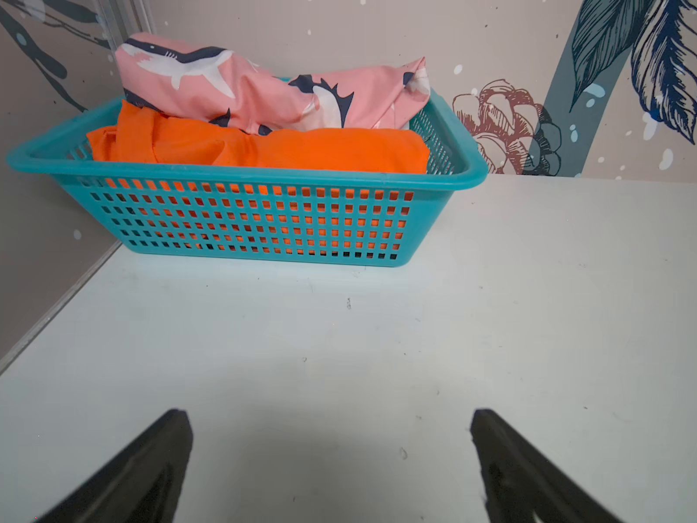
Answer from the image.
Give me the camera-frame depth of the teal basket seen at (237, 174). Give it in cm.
19.3cm
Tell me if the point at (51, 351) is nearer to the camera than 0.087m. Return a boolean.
false
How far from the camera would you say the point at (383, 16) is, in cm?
36.1cm
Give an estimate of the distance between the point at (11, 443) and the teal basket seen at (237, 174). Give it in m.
0.200m
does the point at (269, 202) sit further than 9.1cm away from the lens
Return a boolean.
true
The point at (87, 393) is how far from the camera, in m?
0.186m
